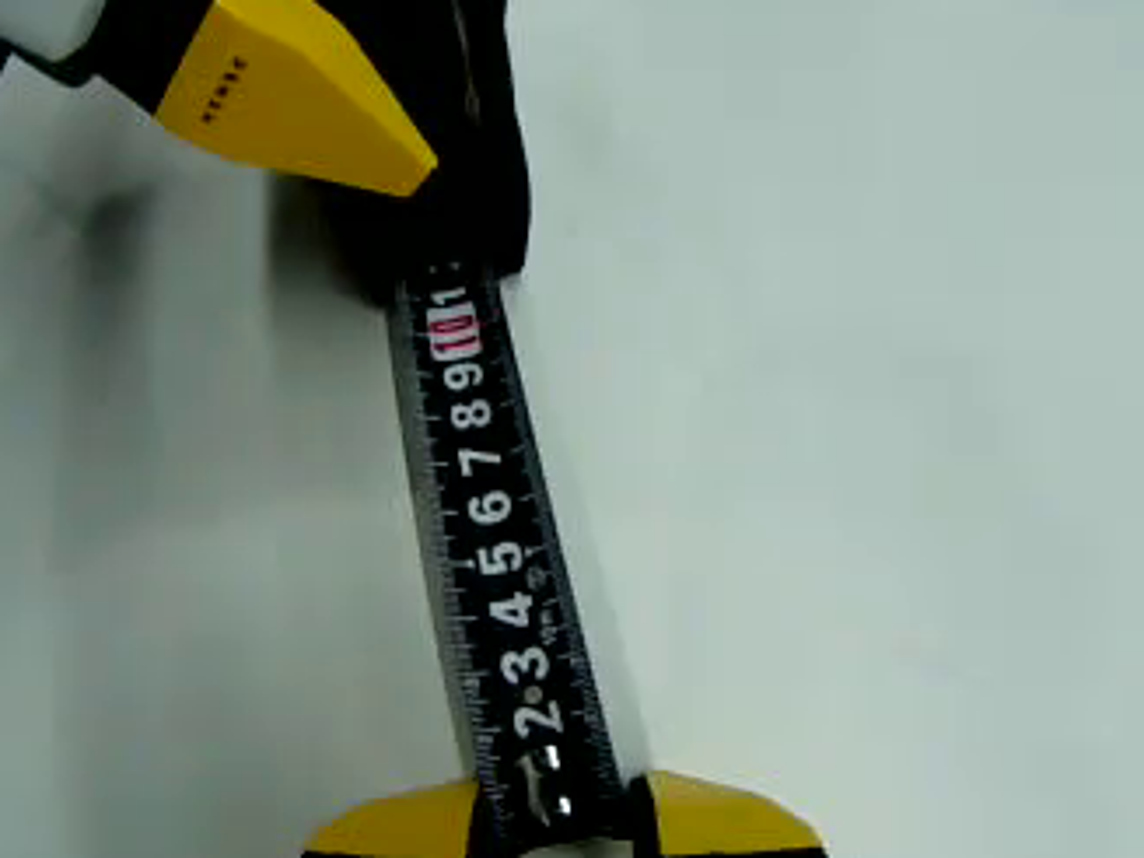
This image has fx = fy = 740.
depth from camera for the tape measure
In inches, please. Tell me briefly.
The depth is 4.9in.
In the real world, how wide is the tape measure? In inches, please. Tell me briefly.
Probably around 0.9in.
